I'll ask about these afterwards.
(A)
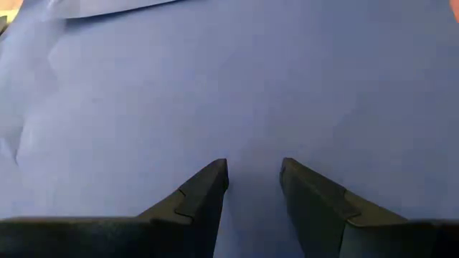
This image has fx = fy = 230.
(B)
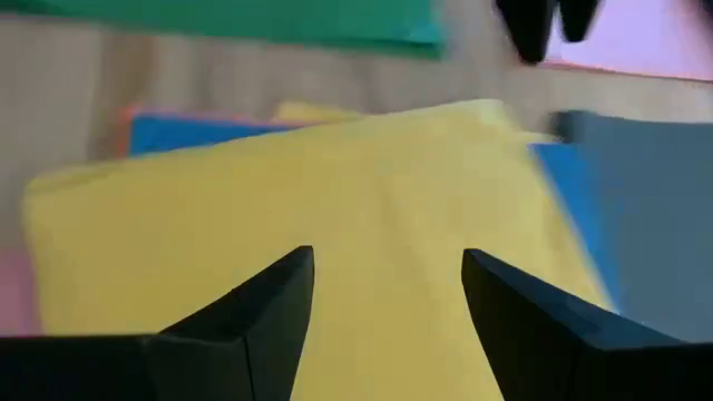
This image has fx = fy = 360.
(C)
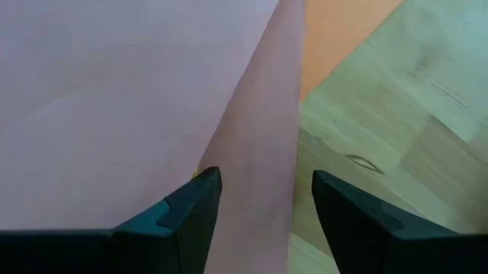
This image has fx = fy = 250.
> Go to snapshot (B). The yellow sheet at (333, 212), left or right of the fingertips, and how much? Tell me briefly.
Just about 24 millimetres left.
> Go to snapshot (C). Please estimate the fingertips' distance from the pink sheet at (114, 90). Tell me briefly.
Estimated at 75 millimetres.
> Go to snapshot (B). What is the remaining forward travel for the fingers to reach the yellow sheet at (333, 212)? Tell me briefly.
100 millimetres along the approach axis.
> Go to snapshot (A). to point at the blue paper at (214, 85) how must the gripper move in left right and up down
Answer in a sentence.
Go 20 millimetres left and 33 millimetres up.
